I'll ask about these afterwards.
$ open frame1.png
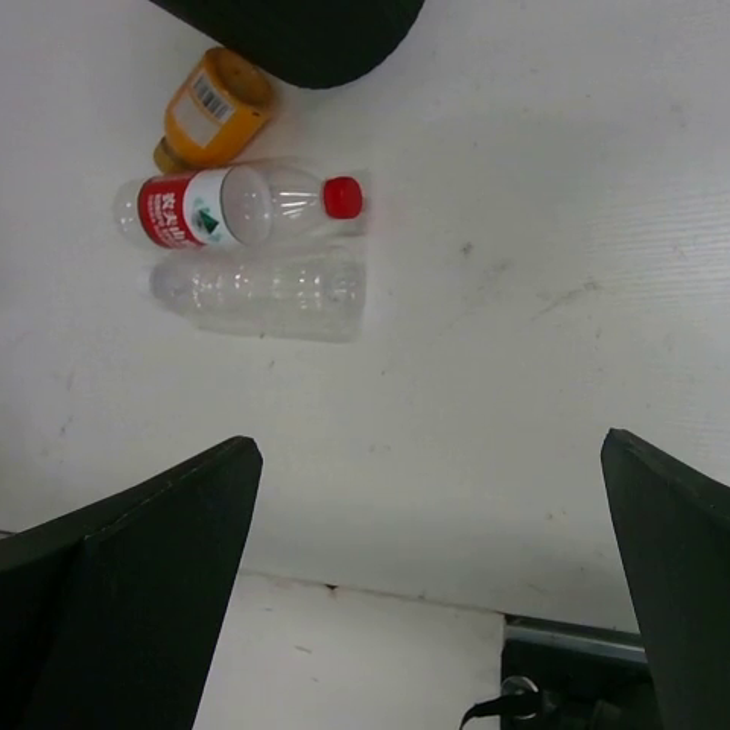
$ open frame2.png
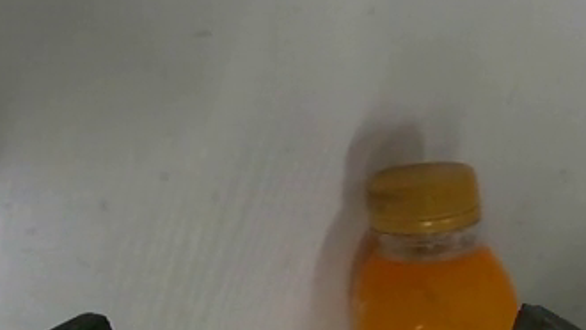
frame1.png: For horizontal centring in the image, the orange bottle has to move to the right.
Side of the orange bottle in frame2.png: right.
